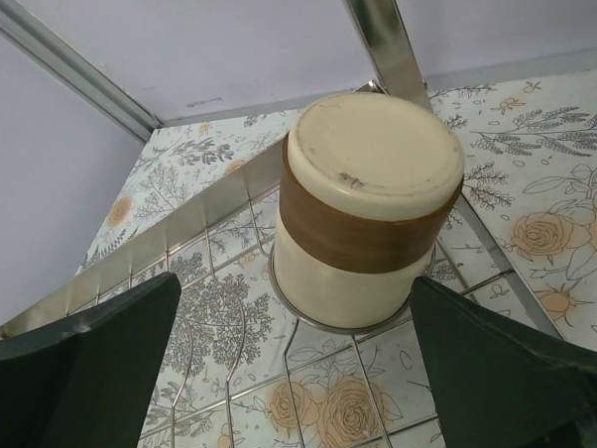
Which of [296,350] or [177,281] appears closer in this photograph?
[177,281]

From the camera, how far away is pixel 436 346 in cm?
11.8

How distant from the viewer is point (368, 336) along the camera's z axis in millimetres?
225

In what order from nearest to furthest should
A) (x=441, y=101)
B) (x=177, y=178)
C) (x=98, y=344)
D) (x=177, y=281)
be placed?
(x=98, y=344)
(x=177, y=281)
(x=441, y=101)
(x=177, y=178)

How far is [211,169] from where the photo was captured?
1.291 ft

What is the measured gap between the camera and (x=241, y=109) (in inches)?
17.54

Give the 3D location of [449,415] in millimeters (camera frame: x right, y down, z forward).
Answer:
(43, 55, 107)

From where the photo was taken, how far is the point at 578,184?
0.673 feet

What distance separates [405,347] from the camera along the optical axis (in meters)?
0.211

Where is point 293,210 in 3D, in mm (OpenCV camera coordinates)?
(-2, -5, 145)

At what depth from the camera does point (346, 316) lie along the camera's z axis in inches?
6.75

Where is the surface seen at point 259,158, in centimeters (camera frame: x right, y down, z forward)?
(-2.5, -4.1, 24.5)

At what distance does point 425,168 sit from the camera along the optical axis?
132 mm

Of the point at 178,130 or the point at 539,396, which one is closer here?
the point at 539,396

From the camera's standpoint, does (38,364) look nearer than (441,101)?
Yes

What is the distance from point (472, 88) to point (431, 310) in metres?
0.211

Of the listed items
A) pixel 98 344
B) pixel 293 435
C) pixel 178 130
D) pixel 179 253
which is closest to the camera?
pixel 98 344

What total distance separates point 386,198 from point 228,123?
327mm

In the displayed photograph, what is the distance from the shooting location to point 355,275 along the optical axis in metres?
0.149

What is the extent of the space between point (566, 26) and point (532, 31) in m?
0.019

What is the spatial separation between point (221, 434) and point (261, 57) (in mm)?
320

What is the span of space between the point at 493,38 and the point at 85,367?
31.3 cm

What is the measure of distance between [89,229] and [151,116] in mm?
173
